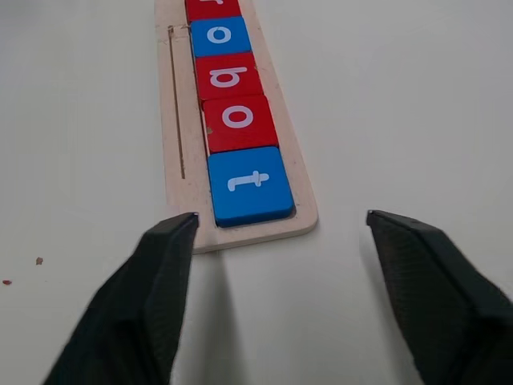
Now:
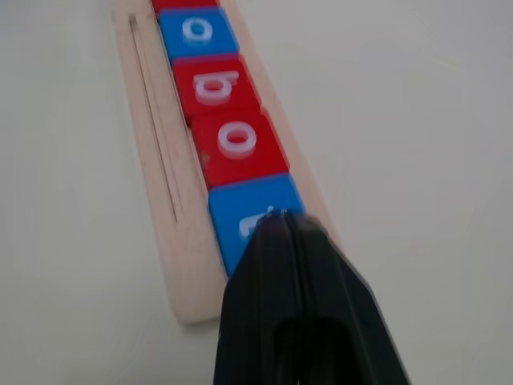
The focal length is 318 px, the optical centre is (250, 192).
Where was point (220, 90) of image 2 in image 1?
moved
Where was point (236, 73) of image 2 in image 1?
moved
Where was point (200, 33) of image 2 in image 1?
moved
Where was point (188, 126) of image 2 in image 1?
moved
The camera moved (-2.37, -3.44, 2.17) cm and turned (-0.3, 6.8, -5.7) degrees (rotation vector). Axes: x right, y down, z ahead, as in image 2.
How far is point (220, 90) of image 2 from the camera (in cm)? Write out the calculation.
In image 1: it moved, so can't triangulate
Estimated depth ≈ 14.0 cm
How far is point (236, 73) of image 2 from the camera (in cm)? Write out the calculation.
In image 1: it moved, so can't triangulate
Estimated depth ≈ 14.8 cm
